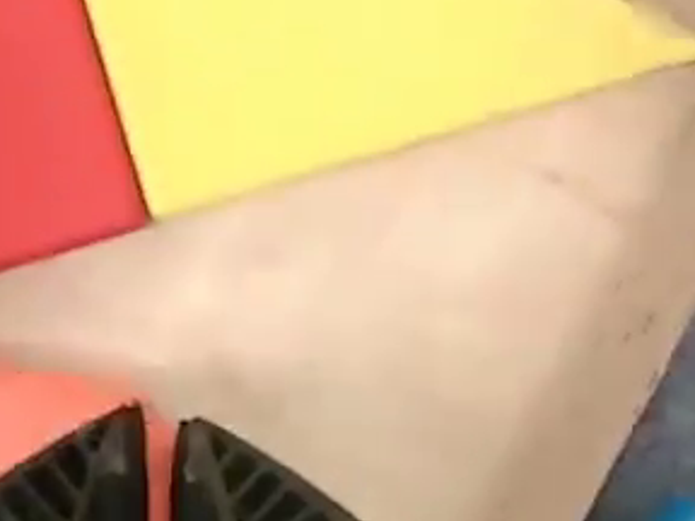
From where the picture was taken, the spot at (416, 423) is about 5.4 inches away.
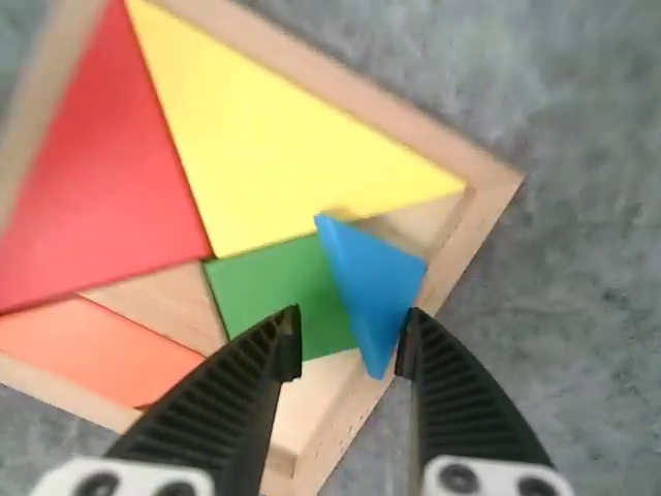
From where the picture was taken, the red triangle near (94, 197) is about 4.9 inches away.
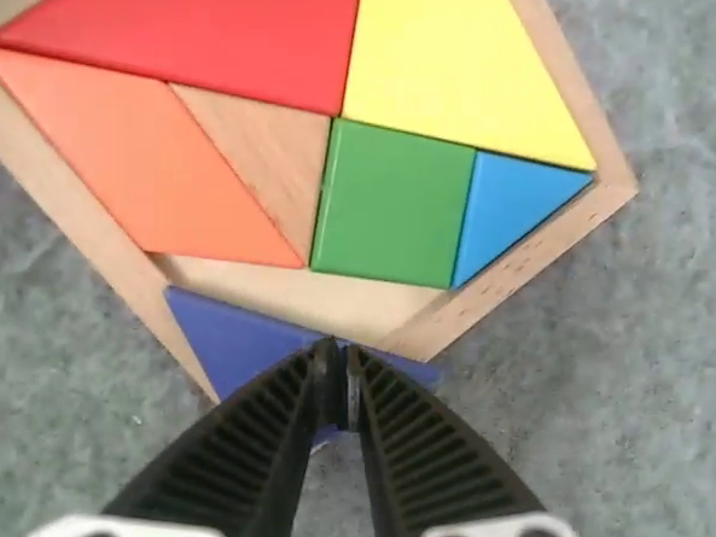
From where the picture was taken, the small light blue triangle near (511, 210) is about 5.4 inches away.
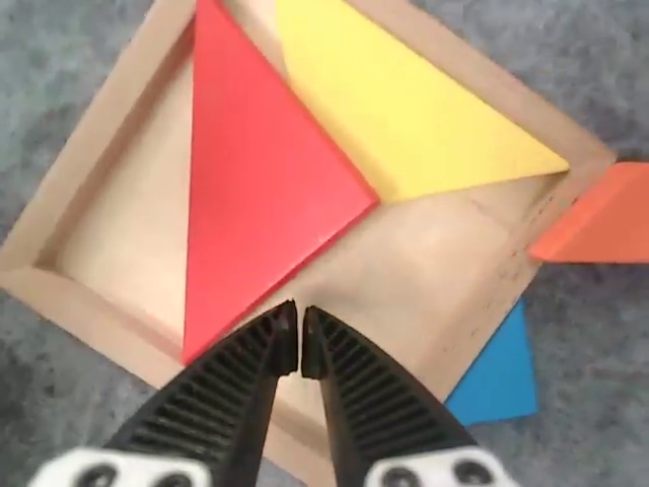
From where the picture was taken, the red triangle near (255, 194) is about 4.8 inches away.
